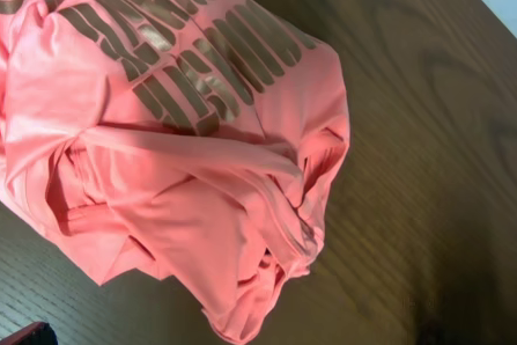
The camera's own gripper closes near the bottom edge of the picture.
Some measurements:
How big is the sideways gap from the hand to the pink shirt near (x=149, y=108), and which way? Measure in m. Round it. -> 0.05 metres left.
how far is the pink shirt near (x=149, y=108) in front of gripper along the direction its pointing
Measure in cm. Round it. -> 19 centimetres.
